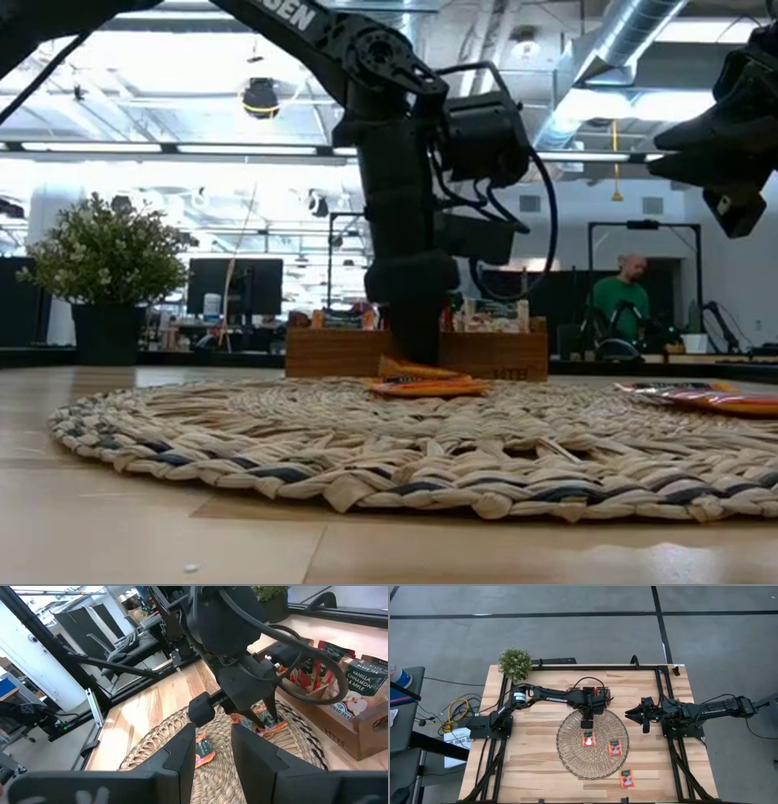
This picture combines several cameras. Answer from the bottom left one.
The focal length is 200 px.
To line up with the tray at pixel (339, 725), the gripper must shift right.
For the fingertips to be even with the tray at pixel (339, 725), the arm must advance 4 inches.
